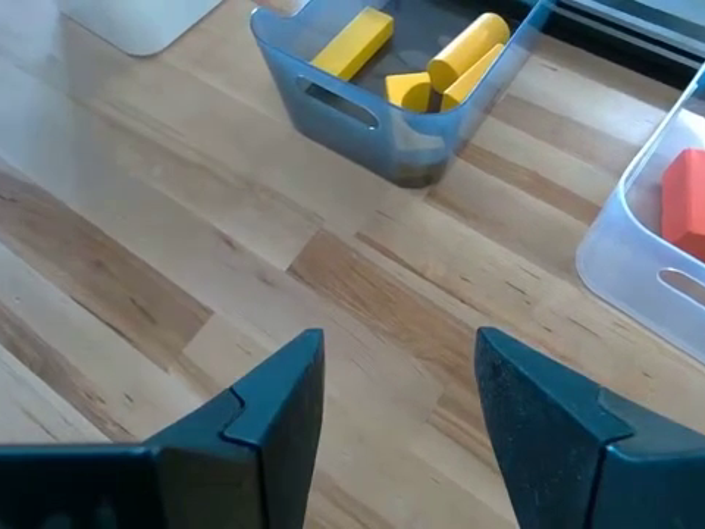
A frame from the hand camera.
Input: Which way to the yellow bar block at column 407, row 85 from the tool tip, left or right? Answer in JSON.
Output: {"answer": "right"}
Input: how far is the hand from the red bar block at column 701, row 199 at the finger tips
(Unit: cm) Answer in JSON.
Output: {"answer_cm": 25.0}
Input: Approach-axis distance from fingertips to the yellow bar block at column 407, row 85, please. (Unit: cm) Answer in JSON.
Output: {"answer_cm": 23.7}
